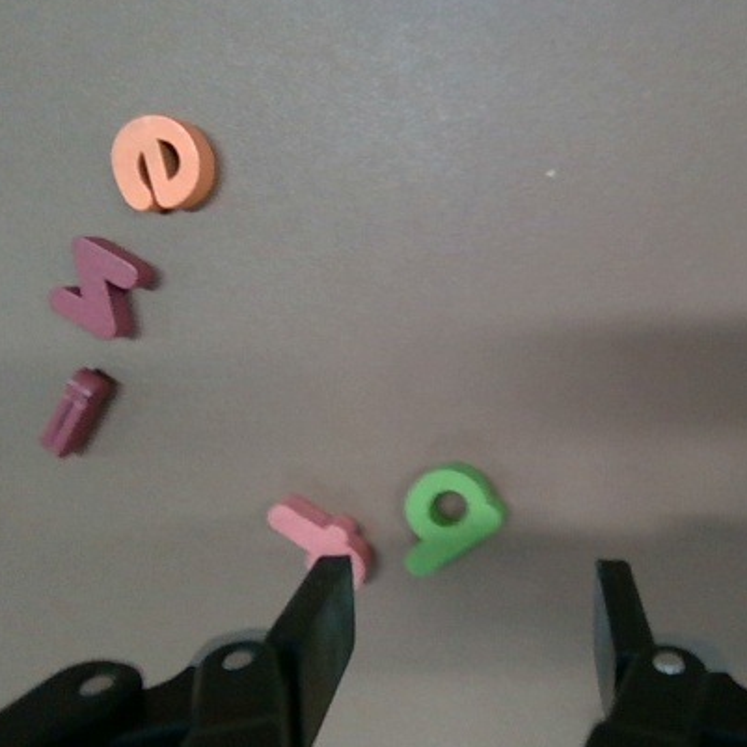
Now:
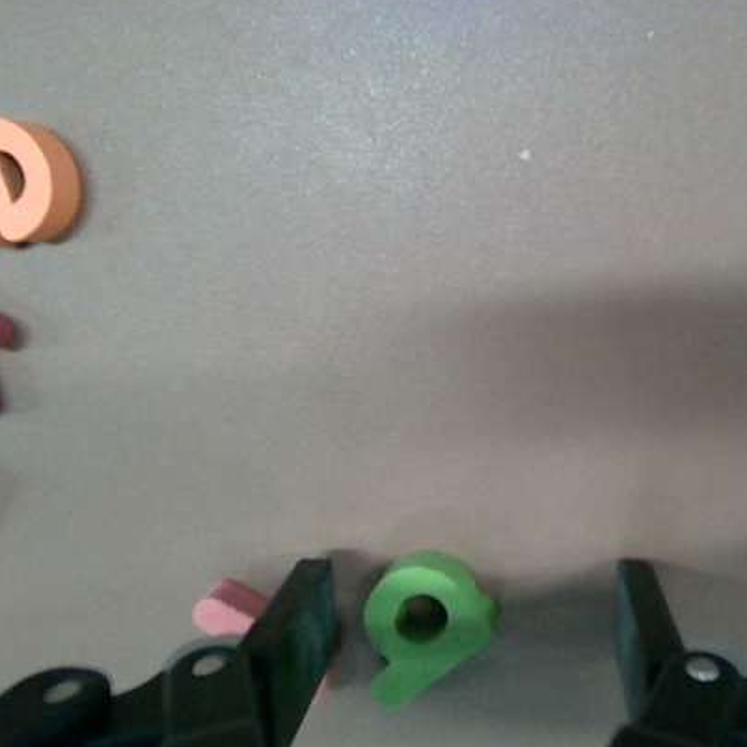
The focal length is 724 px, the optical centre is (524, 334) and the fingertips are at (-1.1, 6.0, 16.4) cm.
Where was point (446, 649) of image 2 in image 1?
[466, 532]
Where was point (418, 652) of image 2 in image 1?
[444, 533]
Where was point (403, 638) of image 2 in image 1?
[433, 522]
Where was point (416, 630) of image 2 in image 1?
[443, 517]
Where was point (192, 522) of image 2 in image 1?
[275, 432]
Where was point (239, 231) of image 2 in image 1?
[332, 212]
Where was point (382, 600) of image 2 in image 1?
[419, 494]
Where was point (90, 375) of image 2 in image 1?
[206, 314]
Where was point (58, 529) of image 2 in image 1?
[171, 430]
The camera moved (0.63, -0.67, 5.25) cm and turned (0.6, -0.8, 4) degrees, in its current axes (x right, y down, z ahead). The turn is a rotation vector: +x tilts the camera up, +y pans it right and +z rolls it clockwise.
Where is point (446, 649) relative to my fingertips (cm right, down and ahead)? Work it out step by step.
In image 1: (466, 532)
Lens distortion: small
Without the rotation = (466, 532) rotated by (-0.6, 0.8, -4) degrees = (490, 543)
Shift in y = 543 - 649 = -106 px
Pixels from centre = 543 - 334 = 209 px
Depth = (focal length · move down - pixels from centre · move ahead) / shift = (724 · (-0.67) - 209 · 5.25) / (-106) = (-485.08 - 1097.25) / (-106) = -1582.33 / (-106) = 14.9 cm
Right of the camera = (x - centre x) · depth / focal length = (446 - 524) · 14.9 / 724 = -1.6 cm
Down from the camera = (y - centre y) · depth / focal length = (649 - 334) · 14.9 / 724 = 6.5 cm
From the fingertips = (right, down, depth) - fingertips = (-1.6, 6.5, 14.9) - (-1.1, 6.0, 16.4) = (-0.5, 0.5, -1.5) cm
Is that point where the fingertips would close? yes
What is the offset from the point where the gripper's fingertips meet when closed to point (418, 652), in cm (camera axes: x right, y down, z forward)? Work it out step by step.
In image 1: (444, 533)
Lens distortion: small
Without the rotation = (444, 533) rotated by (-0.6, 0.8, -4) degrees = (468, 546)
Shift in y = 546 - 652 = -106 px
Pixels from centre = 546 - 334 = 212 px
Depth = (focal length · move down - pixels from centre · move ahead) / shift = (724 · (-0.67) - 212 · 5.25) / (-106) = (-485.08 - 1113) / (-106) = -1598.08 / (-106) = 15.1 cm
Right of the camera = (x - centre x) · depth / focal length = (418 - 524) · 15.1 / 724 = -2.2 cm
Down from the camera = (y - centre y) · depth / focal length = (652 - 334) · 15.1 / 724 = 6.6 cm
From the fingertips = (right, down, depth) - fingertips = (-2.2, 6.6, 15.1) - (-1.1, 6.0, 16.4) = (-1.1, 0.6, -1.3) cm
Is that point where the fingertips would close? yes
